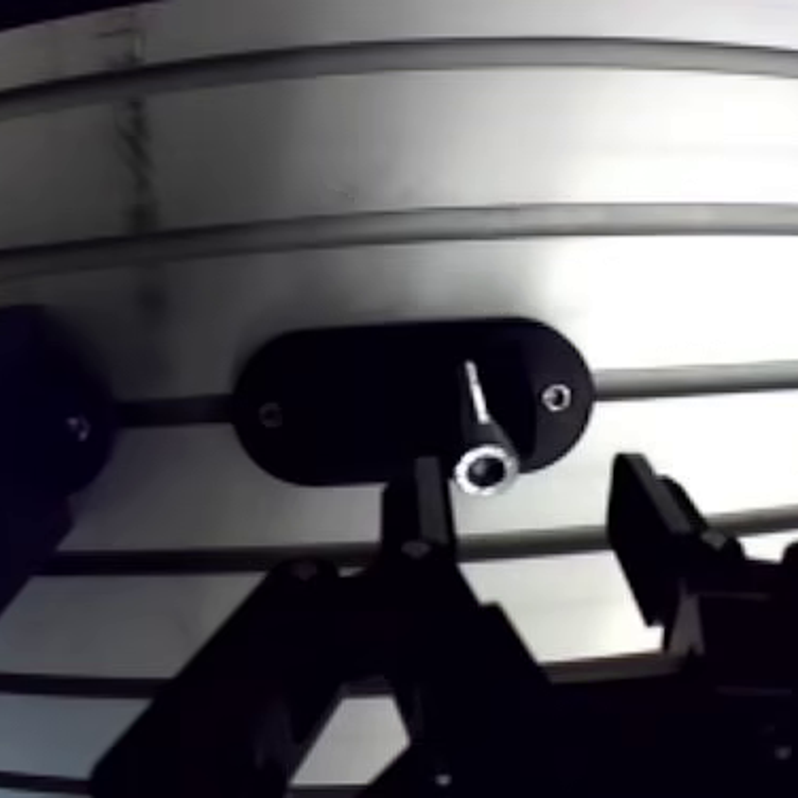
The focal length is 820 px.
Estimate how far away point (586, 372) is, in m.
0.229
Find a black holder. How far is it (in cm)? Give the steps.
Position in the image: (342, 404)
Edges: (230, 406), (593, 406)
Size in pixels = 593 - 230 = 363 px
Actual size ≈ 10.4 cm
Depth = focal length · actual size / size in pixels = 820 · 10.4 / 363 = 23.5 cm
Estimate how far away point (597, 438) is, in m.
0.244
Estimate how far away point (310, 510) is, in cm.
25.0
